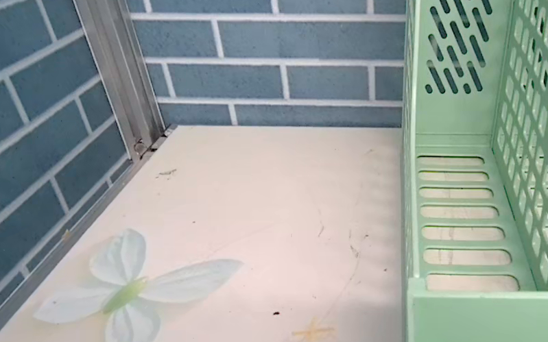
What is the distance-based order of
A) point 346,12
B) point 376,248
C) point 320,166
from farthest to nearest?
1. point 346,12
2. point 320,166
3. point 376,248

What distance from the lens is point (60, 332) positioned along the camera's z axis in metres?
0.303

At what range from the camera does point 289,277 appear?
302mm

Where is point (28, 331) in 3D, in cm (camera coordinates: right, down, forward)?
(-13.6, 8.8, 30.8)

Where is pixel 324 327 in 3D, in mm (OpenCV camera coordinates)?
(30, 85, 261)

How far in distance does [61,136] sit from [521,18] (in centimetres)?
40.0

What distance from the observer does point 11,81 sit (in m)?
0.427

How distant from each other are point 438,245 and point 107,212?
0.844 ft

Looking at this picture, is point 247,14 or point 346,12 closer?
point 346,12

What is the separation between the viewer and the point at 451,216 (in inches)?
12.17

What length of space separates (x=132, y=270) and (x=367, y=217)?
0.162 metres

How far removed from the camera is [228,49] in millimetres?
510

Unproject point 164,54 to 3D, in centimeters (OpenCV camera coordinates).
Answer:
(-10.5, -11.2, 53.5)

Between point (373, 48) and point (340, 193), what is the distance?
16.9 centimetres

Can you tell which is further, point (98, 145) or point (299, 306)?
point (98, 145)

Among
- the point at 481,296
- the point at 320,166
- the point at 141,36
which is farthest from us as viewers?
the point at 141,36

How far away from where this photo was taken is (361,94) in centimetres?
48.5

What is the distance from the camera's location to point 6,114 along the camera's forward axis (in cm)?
42.1

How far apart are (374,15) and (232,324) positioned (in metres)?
0.305

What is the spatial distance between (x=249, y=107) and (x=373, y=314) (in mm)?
317

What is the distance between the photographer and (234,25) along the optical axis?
49.6cm

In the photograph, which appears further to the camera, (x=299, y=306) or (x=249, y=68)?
(x=249, y=68)

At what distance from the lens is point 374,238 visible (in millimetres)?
315
